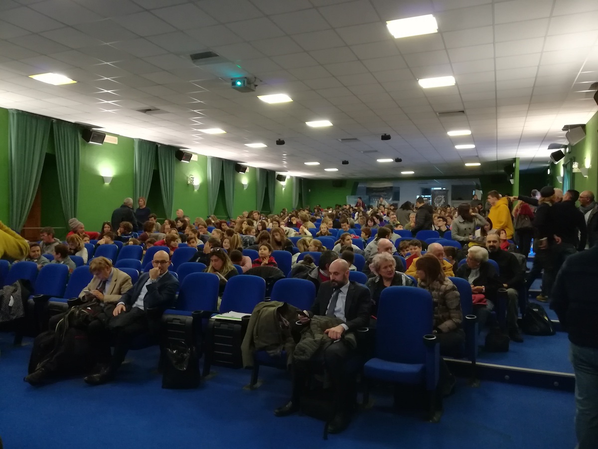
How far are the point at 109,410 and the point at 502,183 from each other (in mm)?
20477

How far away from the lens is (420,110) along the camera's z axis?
25.5 feet

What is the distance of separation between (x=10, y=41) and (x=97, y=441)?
4.58 metres

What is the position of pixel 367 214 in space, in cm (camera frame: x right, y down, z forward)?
(191, -27, 1190)

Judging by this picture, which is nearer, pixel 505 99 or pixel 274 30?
pixel 274 30

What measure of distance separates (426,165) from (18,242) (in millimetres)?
14995

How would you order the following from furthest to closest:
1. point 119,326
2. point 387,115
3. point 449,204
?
point 449,204, point 387,115, point 119,326

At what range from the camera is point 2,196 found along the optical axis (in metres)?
8.02

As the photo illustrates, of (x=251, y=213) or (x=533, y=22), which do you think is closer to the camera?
(x=533, y=22)

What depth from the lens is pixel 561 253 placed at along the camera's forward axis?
5.24 metres

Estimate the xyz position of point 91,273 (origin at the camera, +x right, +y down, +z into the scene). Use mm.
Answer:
(-2136, 506, 4383)

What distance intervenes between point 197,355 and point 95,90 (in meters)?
5.16

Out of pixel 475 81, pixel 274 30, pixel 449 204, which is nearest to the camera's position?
pixel 274 30

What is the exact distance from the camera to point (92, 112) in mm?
8234

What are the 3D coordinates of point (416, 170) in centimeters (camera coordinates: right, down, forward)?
(509, -233, 1834)

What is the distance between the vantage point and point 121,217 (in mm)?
9156

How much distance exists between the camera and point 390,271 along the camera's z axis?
11.7 feet

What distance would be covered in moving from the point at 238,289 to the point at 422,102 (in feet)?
16.2

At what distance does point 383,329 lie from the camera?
319 centimetres

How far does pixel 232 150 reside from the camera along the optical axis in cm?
1305

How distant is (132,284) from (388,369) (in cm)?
276

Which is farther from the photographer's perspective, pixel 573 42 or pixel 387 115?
pixel 387 115

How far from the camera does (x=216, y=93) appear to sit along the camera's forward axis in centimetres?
679
